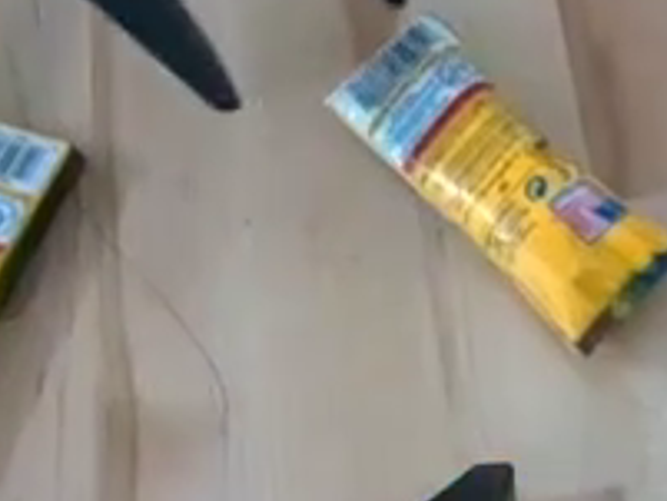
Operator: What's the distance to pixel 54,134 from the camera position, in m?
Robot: approx. 0.326 m
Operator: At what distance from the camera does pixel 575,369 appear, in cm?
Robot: approx. 24.6 cm
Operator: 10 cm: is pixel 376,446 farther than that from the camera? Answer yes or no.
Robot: yes
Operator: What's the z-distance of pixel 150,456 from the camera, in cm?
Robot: approx. 27.4 cm
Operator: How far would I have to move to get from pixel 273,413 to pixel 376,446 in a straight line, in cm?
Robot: approx. 2.8 cm
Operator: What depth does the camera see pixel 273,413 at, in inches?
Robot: approx. 10.5 in
